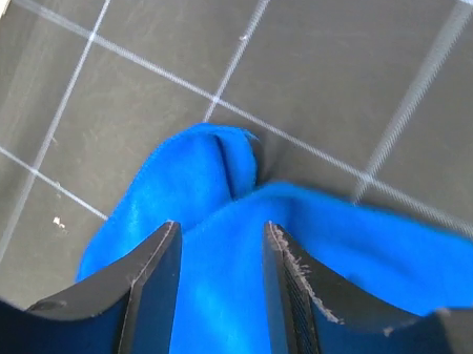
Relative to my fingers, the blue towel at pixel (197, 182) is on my left.
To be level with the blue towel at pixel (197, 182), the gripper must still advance 8.0 cm.
